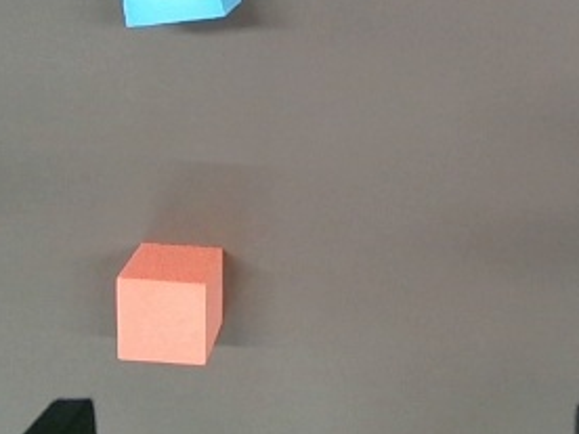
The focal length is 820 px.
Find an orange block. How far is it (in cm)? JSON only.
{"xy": [170, 286], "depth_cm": 54.2}
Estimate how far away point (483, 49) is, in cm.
55.7
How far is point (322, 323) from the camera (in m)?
0.61
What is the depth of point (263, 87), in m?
0.56
